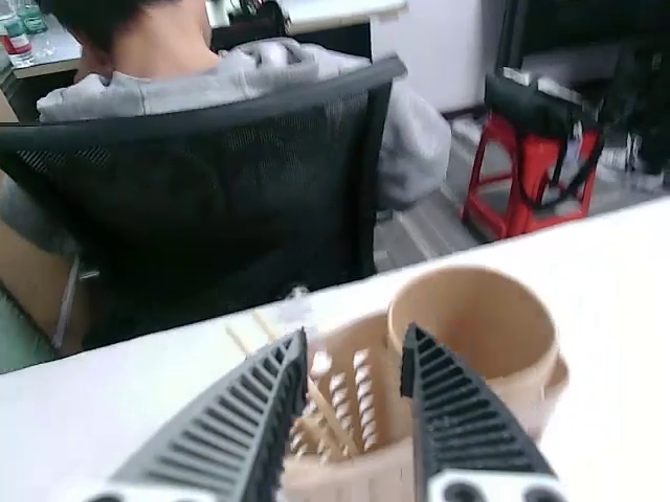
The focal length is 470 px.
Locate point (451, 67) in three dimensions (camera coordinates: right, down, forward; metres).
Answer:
(0.530, -0.850, 2.175)

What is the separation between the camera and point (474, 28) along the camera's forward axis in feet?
6.837

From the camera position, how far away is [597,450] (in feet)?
1.098

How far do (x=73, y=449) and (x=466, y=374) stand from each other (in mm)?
394

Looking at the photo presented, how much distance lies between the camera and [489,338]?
0.248 m

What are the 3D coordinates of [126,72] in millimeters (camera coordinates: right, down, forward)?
(-244, -210, 553)

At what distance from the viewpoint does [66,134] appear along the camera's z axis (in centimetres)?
47.4

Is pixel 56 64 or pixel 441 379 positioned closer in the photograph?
pixel 441 379

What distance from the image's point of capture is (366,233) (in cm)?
80.2

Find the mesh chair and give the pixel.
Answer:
(210, 200)

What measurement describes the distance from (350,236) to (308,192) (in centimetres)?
17.0

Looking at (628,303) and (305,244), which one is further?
(305,244)

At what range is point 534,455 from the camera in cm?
8.2

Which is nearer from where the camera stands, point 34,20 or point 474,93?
point 34,20

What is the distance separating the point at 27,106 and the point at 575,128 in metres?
1.521

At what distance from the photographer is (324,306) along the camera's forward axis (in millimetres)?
472

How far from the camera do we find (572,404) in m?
0.363

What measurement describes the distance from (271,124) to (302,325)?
0.235 meters
